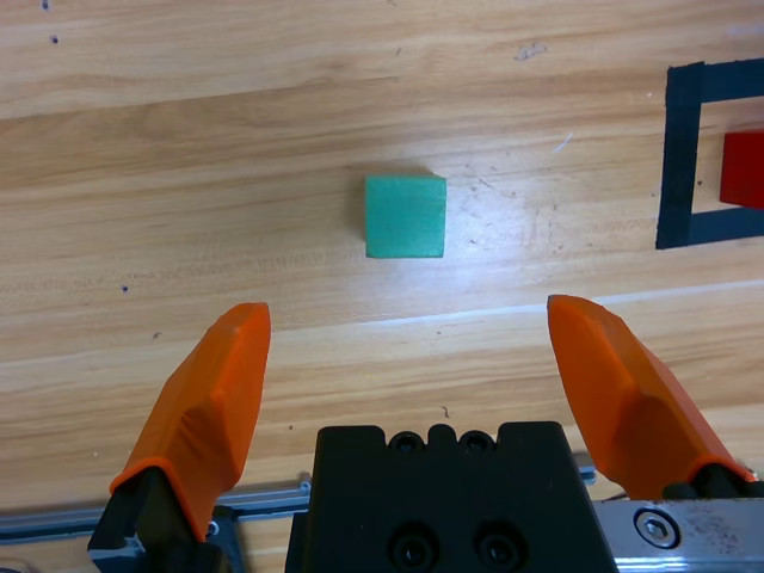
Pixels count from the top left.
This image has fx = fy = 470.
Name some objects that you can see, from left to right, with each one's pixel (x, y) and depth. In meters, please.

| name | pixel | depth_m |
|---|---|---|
| green cube | [405, 215] | 0.234 |
| red cube | [743, 158] | 0.256 |

